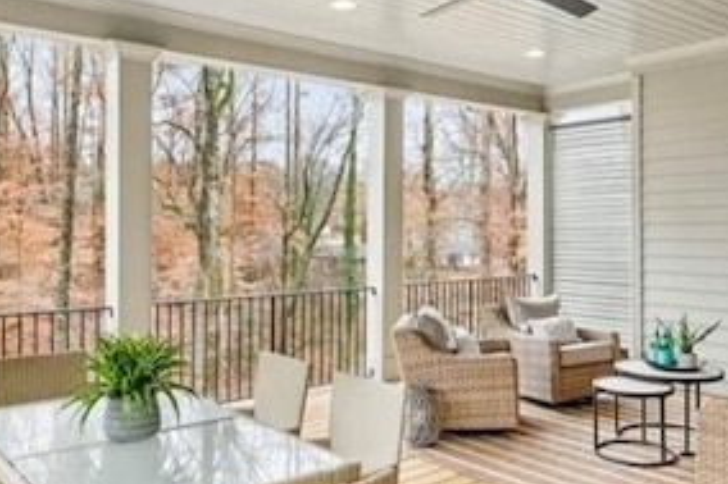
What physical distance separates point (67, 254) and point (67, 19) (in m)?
2.93

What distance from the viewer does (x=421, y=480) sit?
412 cm

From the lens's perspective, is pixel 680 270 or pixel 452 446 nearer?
pixel 452 446

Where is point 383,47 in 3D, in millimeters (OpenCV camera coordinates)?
(173, -1658, 5984)

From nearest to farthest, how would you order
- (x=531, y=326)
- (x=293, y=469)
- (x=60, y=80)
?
(x=293, y=469) → (x=531, y=326) → (x=60, y=80)

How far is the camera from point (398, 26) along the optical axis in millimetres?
5376

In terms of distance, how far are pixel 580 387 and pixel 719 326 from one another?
1251 millimetres

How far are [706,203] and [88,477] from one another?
547 cm

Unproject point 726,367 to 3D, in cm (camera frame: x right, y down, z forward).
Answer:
(303, 104, 588)

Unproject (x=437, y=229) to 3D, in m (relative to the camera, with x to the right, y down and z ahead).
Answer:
(0.97, -0.18, 9.29)

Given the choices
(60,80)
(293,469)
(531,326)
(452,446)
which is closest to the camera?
(293,469)

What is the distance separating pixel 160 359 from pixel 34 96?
17.0 ft

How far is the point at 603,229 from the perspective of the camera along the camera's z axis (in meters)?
7.18

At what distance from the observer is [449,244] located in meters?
9.34

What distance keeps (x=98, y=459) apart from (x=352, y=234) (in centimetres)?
653

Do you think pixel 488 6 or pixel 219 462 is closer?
pixel 219 462

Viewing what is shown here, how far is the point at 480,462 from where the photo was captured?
14.4 ft

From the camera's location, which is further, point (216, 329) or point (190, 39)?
point (216, 329)

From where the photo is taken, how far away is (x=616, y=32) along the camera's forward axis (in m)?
5.54

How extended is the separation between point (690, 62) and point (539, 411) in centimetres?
326

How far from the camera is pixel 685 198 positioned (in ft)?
20.2

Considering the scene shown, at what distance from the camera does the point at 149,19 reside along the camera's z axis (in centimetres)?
498

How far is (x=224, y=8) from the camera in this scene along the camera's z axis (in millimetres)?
4960
